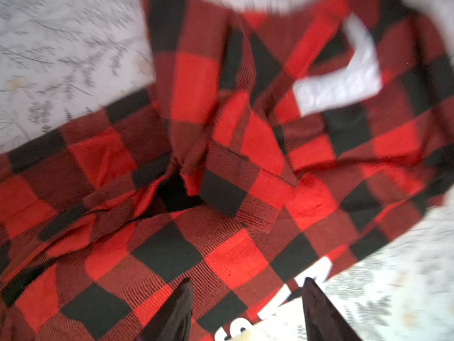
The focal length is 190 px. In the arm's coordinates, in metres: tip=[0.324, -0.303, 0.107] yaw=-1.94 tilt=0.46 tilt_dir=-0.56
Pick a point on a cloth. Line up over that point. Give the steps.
Cloth: at (155, 224)
Going straight down, the gripper lands at: (240, 244)
Offset right in the image ≈ -0.068 m
Offset up in the image ≈ 0.015 m
Image right, in the arm's axes = (cos(yaw), sin(yaw)) = (cos(-1.94), sin(-1.94)) = (-0.361, -0.933)
Image up, in the arm's axes = (-sin(yaw), cos(yaw)) = (0.933, -0.361)
Move = offset right · image right + offset up · image up = -0.068 · (-0.361, -0.933) + 0.015 · (0.933, -0.361) = (0.039, 0.058) m
Goal = tip + move = (0.324, -0.303) + (0.039, 0.058) = (0.363, -0.245) m
Length of the move = √(0.039² + 0.058²) = 0.070 m
Lined up already (within 0.02 m)? 0.070 ≥ 0.02, so no
